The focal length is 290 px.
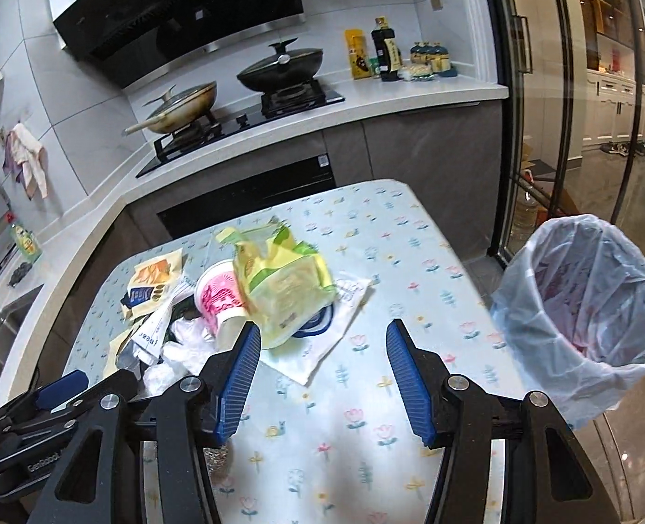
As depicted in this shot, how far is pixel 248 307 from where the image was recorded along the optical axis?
28.3 cm

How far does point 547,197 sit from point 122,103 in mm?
1821

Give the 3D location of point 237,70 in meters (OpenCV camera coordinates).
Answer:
(-0.384, -0.860, 1.044)

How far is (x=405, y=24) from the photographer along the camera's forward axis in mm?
969

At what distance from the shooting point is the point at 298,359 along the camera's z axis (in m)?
0.27

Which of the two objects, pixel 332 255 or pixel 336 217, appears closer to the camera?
pixel 332 255

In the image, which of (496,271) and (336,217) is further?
(496,271)

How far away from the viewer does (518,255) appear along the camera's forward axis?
297mm

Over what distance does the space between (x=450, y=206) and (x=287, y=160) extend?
2.030 feet

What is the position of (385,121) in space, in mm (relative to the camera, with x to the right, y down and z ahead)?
(184, -412, 759)

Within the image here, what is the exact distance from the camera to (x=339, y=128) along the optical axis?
76.2 cm

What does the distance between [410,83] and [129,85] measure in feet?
4.06

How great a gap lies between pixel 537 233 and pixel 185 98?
1046 mm

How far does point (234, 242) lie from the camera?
0.973 ft

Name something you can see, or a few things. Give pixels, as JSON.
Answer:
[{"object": "bin", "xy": [586, 316]}]

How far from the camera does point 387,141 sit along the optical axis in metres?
0.80

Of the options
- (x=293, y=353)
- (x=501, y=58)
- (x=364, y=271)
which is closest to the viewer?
(x=293, y=353)

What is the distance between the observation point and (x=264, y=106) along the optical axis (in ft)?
2.90
